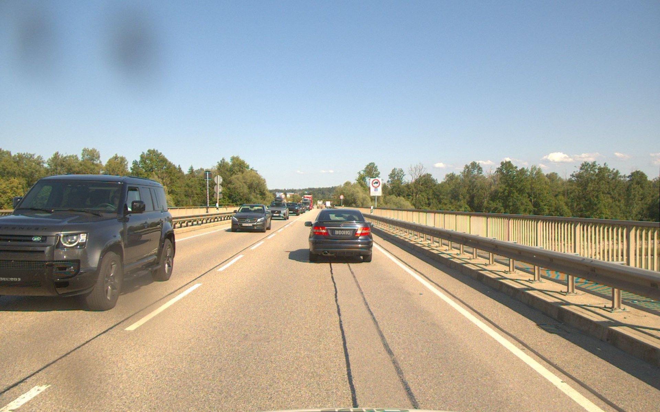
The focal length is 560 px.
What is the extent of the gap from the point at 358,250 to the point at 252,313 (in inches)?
242

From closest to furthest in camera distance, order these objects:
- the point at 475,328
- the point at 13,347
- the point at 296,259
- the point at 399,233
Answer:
1. the point at 13,347
2. the point at 475,328
3. the point at 296,259
4. the point at 399,233

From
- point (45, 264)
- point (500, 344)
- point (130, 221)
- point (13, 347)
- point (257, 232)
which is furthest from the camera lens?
point (257, 232)

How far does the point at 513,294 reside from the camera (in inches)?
374

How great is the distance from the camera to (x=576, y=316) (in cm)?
720

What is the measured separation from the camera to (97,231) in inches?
309

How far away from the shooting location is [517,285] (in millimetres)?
9469

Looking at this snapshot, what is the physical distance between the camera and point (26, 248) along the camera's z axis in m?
7.52

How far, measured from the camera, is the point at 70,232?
7.57 meters

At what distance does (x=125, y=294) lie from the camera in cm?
837

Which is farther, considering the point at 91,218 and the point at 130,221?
the point at 130,221

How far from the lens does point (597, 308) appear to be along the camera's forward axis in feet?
23.9

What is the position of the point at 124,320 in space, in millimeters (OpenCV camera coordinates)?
(-2741, 1463, 7218)

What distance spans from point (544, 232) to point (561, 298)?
15.1 feet

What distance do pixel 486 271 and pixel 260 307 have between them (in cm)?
527

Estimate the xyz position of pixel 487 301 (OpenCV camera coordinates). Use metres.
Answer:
(2.44, 1.51, 8.86)

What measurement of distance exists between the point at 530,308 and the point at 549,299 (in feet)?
1.16

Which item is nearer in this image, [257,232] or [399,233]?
[399,233]

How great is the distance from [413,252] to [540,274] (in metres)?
7.32

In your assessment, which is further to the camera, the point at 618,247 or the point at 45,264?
the point at 618,247

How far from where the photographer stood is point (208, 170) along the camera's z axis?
42736 mm

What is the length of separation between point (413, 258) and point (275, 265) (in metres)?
4.37

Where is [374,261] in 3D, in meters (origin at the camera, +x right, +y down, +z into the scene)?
(0.99, 1.44, 14.23)
